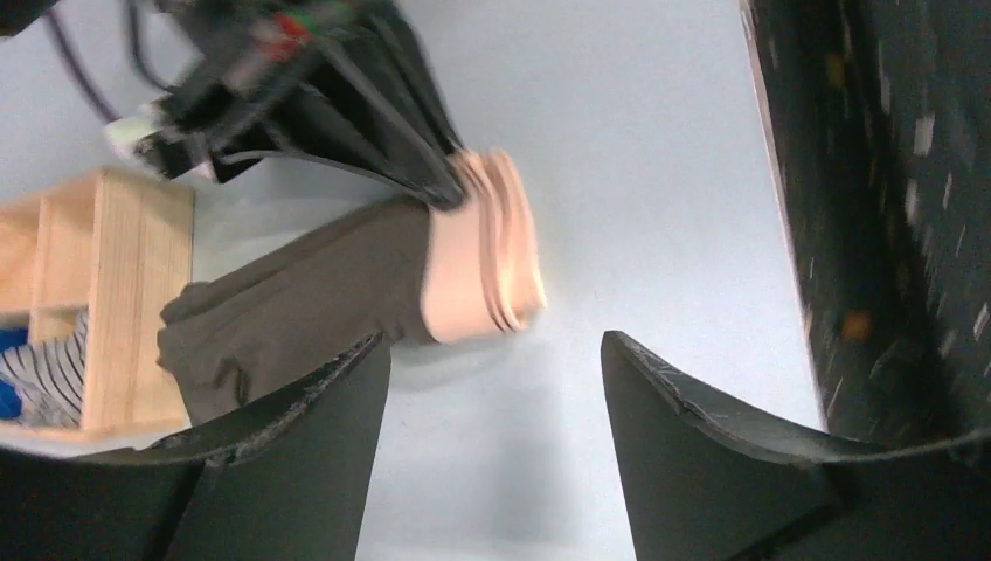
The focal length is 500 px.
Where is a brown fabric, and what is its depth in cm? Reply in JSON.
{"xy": [263, 324], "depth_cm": 26.7}
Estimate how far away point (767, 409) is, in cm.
17.1
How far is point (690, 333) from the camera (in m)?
0.185
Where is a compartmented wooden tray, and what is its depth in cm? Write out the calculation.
Pixel: (108, 275)
Endpoints: (96, 171), (96, 438)
Span in the image = 438 - 171 = 267 px
Actual span: about 15.9 cm
Depth = focal length * actual span / span in the image = 500 * 15.9 / 267 = 29.8 cm
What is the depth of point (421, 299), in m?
0.231
